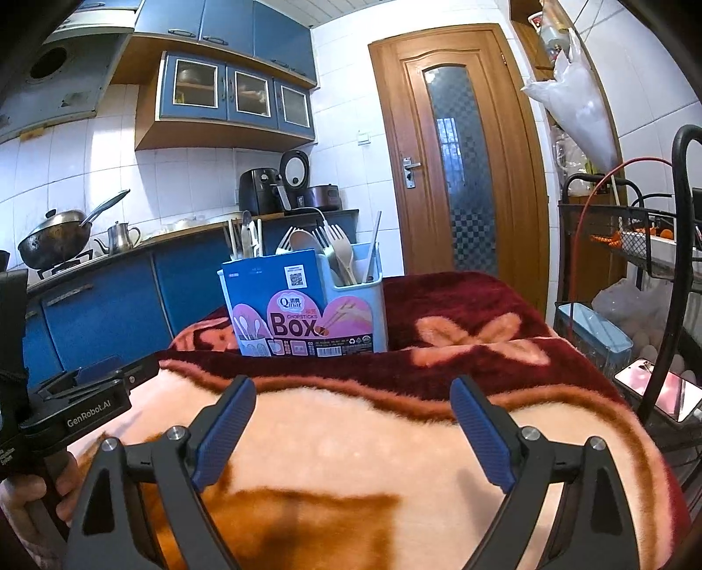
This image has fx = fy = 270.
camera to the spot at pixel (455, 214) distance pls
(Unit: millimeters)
1340 millimeters.
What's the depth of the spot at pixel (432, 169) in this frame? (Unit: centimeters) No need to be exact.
130 centimeters.
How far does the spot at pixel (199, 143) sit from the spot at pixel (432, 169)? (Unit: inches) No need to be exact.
50 inches.
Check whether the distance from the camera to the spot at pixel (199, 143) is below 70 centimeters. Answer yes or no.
No.
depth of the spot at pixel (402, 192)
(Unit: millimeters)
1425 millimeters.
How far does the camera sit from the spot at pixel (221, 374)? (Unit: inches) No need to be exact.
11 inches.
